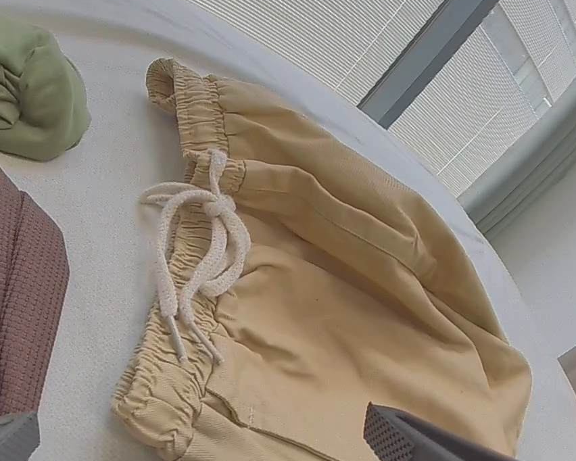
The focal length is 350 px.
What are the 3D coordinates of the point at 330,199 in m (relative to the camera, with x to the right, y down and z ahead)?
(0.024, -0.018, 0.204)

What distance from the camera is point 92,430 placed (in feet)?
0.32

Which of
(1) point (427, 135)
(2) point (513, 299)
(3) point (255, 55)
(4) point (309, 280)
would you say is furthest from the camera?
(1) point (427, 135)

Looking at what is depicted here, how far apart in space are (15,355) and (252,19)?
49.18 inches

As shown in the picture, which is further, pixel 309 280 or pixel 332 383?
pixel 309 280

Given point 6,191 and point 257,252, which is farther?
point 257,252

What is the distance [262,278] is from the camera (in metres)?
0.19

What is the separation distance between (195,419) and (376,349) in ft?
0.47

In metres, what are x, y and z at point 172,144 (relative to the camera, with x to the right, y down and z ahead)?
(-0.086, -0.066, 0.252)

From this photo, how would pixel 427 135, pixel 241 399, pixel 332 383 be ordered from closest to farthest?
pixel 241 399, pixel 332 383, pixel 427 135

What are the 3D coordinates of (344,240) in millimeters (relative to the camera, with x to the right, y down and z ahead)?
(34, 6, 213)

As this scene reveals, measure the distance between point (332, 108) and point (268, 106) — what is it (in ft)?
2.16

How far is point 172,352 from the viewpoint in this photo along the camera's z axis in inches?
4.81

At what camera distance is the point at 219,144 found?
0.21m

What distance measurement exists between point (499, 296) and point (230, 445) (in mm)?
811

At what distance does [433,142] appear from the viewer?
1.63 metres

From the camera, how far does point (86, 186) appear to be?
168 mm

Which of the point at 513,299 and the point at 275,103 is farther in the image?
the point at 513,299

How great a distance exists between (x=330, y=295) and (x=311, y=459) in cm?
11.2

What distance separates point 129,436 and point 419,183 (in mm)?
977

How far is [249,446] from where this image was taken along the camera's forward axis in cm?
11.6

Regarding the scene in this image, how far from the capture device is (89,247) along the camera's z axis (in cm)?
14.6

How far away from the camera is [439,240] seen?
0.819 feet
